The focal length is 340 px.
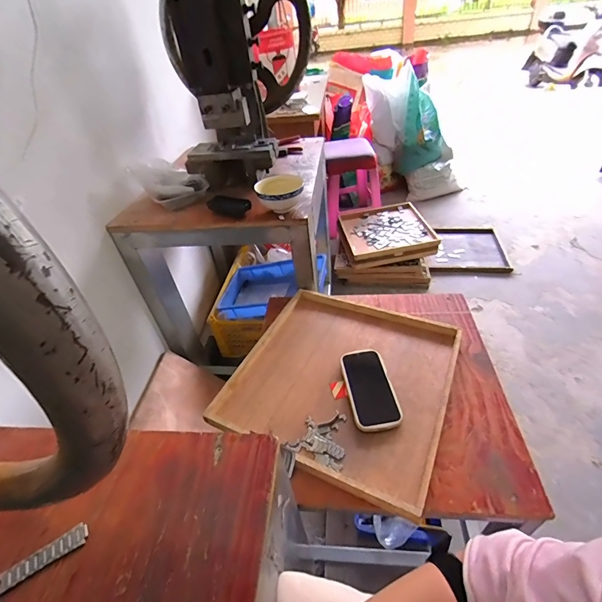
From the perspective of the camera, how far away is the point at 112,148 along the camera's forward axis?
2.897ft

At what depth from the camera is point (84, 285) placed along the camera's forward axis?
801 millimetres

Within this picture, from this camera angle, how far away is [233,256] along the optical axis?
5.018ft

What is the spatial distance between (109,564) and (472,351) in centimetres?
69.0

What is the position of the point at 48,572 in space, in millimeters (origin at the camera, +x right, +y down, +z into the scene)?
(-235, 252, 325)

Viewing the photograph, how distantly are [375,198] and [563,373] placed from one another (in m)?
1.378

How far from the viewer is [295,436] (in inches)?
24.42

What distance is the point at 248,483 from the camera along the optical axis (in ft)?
1.200

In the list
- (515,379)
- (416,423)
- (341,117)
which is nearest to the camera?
(416,423)

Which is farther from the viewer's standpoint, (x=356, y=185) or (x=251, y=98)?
(x=356, y=185)

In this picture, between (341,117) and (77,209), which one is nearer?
(77,209)

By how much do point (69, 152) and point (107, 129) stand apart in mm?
171

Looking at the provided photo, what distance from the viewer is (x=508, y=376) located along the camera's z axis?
1.254 meters

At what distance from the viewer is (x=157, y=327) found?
105.4 cm

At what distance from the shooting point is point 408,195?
7.853 feet

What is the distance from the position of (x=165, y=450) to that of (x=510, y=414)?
1.885 ft

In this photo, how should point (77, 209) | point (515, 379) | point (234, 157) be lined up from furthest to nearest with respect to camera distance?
point (515, 379)
point (234, 157)
point (77, 209)

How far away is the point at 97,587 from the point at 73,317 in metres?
0.339

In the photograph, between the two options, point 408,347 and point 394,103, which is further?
point 394,103

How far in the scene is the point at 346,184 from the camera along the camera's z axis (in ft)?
7.974

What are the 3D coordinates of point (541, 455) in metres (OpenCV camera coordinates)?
(0.741, 0.477, 1.064)

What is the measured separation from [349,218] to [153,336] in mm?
1182

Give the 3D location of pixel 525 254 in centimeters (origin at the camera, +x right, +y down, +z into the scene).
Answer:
(116.3, -24.1, 177.1)
